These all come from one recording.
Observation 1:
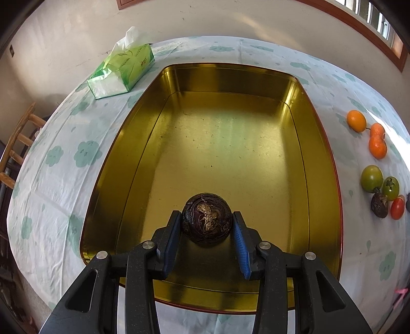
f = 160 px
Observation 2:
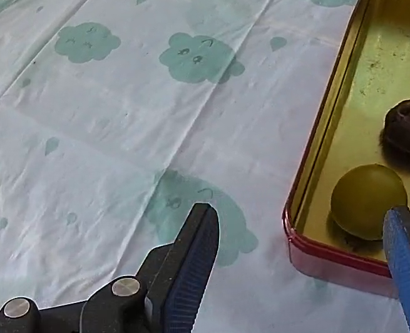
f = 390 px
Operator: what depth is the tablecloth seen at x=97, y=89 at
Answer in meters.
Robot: 0.268 m
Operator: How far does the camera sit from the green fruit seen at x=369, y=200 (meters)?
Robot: 0.160 m
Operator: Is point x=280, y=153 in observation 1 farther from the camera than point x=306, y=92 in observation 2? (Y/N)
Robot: N
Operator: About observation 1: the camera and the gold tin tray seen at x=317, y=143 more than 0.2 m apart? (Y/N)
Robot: N
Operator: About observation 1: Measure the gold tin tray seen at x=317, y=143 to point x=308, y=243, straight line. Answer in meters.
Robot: 0.091 m
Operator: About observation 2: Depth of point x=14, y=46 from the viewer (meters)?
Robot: 0.320 m
